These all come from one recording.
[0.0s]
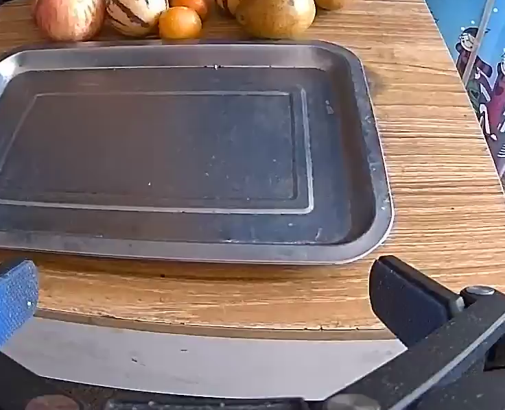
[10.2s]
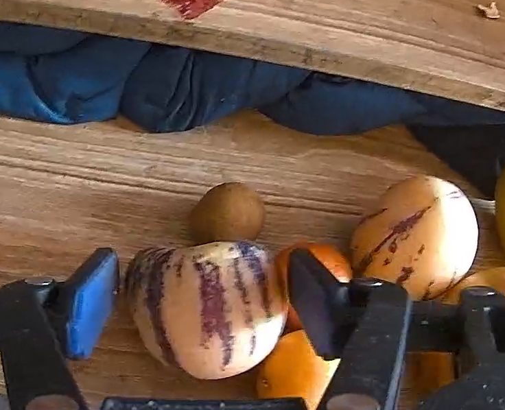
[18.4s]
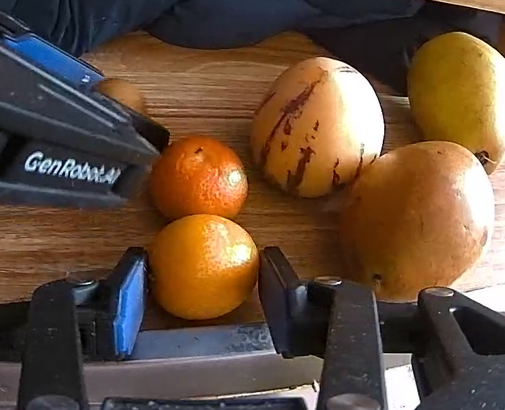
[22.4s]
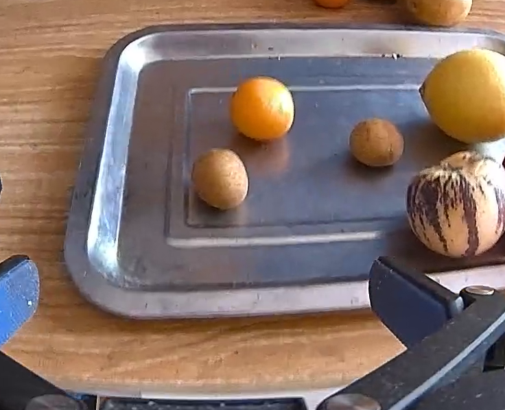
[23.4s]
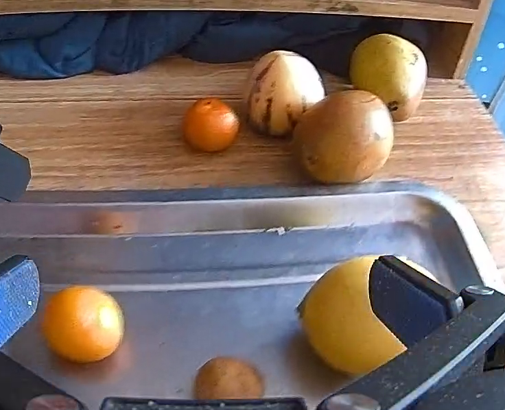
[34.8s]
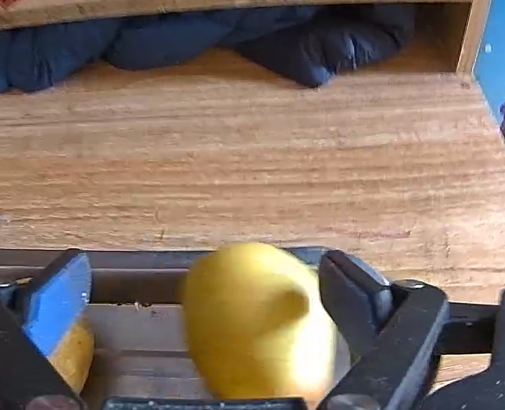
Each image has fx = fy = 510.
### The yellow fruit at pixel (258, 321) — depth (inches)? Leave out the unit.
5.8

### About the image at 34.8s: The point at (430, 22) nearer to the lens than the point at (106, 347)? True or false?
False.

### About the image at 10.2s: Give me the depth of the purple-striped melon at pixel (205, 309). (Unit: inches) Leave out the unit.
5.7

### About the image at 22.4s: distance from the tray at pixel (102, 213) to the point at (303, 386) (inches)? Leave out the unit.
4.8

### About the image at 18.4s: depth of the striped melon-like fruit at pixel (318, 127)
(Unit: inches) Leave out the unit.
6.9

